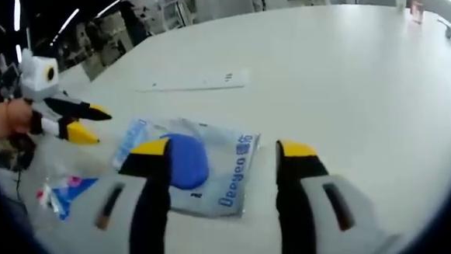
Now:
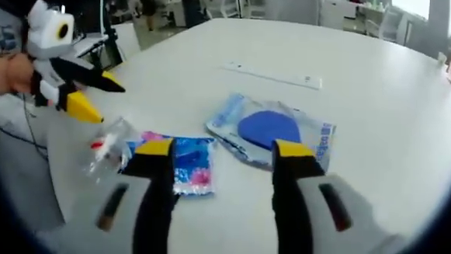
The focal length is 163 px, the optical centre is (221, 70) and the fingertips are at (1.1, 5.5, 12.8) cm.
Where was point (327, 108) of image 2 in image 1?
[252, 108]
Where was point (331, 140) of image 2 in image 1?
[251, 161]
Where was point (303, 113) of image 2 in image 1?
[213, 128]
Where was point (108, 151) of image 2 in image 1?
[48, 199]
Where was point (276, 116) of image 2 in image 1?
[179, 139]
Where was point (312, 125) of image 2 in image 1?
[225, 143]
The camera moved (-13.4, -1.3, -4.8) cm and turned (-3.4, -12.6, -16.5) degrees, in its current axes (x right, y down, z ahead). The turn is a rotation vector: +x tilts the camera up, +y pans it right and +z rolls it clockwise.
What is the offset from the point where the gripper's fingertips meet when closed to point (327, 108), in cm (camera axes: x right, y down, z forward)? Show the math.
In image 1: (252, 108)
Lens distortion: too large to triangulate
Depth by eye: about 28.1 cm
Right of the camera: about 22.2 cm
Down from the camera: about 7.8 cm
Offset = (right, down, depth) - fingertips = (22.2, 7.8, 28.1) - (1.1, 5.5, 12.8) = (21.1, 2.3, 15.3) cm
Is that point where the fingertips would close? no
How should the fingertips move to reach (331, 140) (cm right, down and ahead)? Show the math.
In image 1: (251, 161)
Lens distortion: too large to triangulate
Depth by eye: about 19.1 cm
Right of the camera: about 16.9 cm
Down from the camera: about 10.6 cm
Offset = (right, down, depth) - fingertips = (16.9, 10.6, 19.1) - (1.1, 5.5, 12.8) = (15.8, 5.1, 6.3) cm
Is that point where the fingertips would close? no
